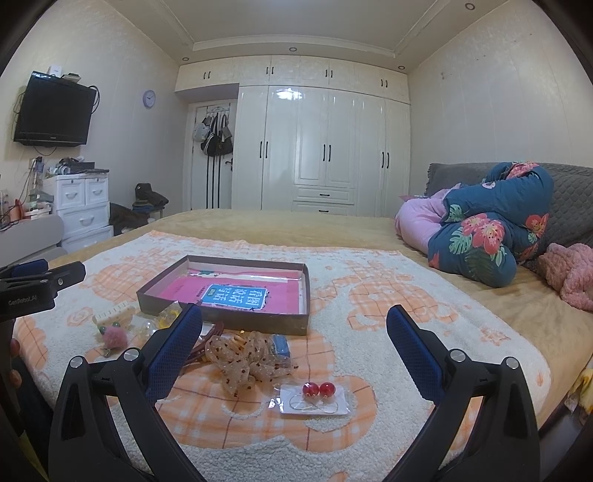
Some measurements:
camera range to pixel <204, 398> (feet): 0.6
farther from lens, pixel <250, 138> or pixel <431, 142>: pixel <250, 138>
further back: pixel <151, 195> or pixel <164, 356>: pixel <151, 195>
